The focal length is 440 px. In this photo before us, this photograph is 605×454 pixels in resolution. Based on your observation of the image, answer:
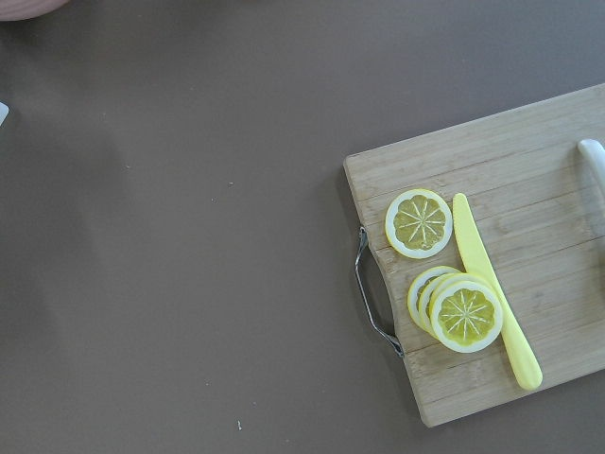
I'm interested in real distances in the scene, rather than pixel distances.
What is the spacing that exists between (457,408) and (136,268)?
29.7cm

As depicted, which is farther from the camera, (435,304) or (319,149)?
(319,149)

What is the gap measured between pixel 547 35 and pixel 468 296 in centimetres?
26.3

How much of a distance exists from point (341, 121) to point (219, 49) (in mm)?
130

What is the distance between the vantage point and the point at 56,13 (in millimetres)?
400

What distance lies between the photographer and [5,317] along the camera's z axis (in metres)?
0.374

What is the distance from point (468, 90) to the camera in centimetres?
40.7

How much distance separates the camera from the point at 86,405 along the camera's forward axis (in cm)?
37.0

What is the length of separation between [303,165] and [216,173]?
0.078 meters

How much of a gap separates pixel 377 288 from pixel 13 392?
1.056 feet

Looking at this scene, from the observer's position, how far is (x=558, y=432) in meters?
0.380

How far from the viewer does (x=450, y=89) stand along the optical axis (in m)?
0.407

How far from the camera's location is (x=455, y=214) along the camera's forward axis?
0.379 metres

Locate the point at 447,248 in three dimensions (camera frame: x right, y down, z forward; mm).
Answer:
(124, 16, 378)

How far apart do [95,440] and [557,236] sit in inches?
16.98

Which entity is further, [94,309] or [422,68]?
[422,68]

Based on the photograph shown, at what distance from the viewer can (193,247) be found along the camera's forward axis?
1.263 ft

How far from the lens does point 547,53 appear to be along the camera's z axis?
413 millimetres

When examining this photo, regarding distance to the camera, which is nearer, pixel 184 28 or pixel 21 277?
pixel 21 277

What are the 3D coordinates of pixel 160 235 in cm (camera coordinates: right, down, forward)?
(-12.5, 0.6, 38.5)

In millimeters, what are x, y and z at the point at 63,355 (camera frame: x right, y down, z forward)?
(-203, 107, 373)
